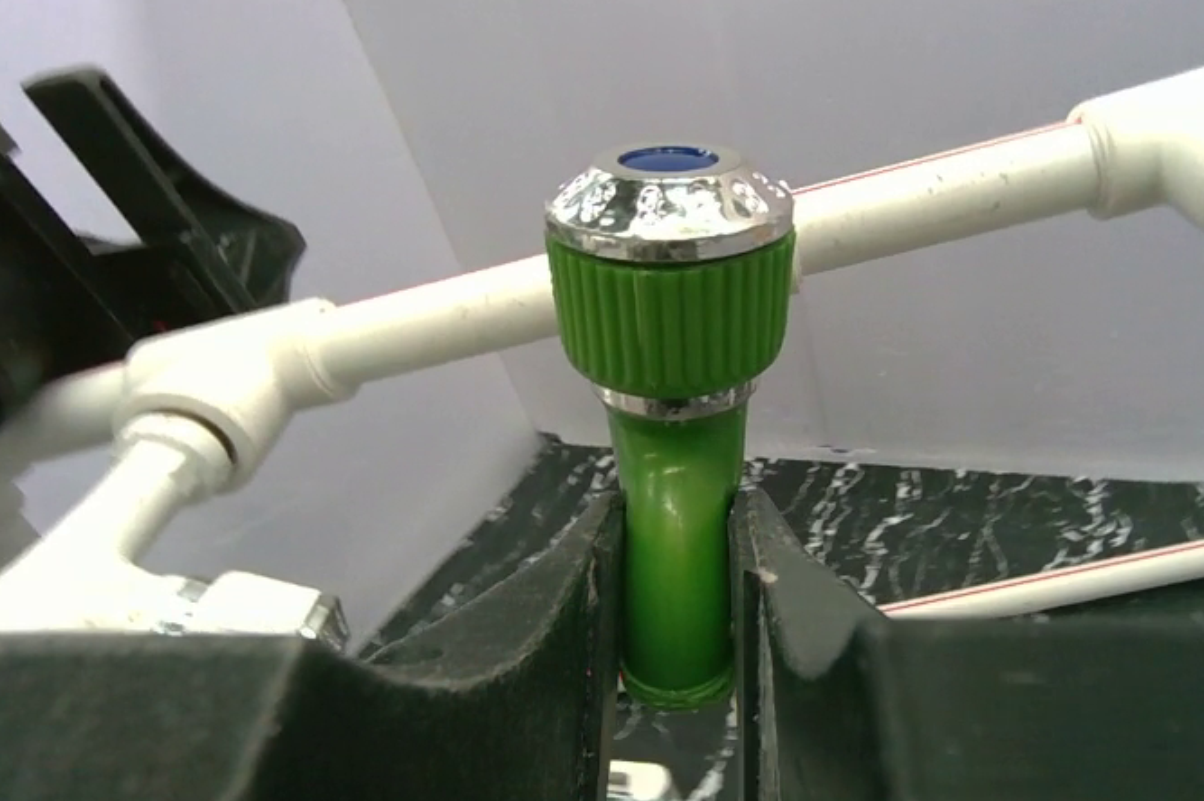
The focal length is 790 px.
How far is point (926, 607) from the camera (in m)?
0.563
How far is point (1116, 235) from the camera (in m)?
0.575
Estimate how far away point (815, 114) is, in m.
0.617
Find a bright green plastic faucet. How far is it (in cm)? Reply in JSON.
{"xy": [670, 222], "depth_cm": 10.4}
